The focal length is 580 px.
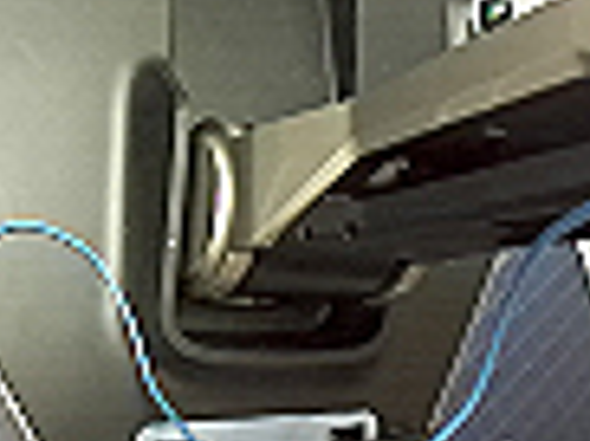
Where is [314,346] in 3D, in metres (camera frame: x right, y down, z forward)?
(0.015, 0.101, 0.467)

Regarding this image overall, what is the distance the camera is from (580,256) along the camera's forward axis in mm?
1255

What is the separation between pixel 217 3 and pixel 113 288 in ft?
0.935

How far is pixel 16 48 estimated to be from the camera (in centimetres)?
38.3

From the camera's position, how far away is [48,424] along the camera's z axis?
1.174 feet

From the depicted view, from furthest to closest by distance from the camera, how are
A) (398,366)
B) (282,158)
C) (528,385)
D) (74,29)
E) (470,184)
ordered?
(528,385)
(398,366)
(74,29)
(282,158)
(470,184)

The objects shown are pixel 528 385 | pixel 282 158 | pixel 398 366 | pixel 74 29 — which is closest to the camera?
pixel 282 158

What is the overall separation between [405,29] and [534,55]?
400mm

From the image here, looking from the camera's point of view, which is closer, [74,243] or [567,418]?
[74,243]

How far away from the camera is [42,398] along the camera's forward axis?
1.172ft

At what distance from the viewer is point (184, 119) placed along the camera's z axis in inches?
15.59

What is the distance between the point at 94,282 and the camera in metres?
0.385

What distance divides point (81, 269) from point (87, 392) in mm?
84

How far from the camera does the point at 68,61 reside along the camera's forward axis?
1.323 feet

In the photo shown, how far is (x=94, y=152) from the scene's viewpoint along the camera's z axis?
1.317ft

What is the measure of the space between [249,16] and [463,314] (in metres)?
0.345

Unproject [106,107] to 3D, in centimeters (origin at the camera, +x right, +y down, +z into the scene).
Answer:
(-13.7, -8.3, 41.3)

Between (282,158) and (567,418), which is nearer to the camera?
(282,158)

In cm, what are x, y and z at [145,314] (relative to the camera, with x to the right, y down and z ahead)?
(-10.4, 6.6, 39.5)

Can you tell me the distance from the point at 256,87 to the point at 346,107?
235 millimetres

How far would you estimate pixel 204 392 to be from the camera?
42.1 cm

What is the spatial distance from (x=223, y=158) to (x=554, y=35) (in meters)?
0.201
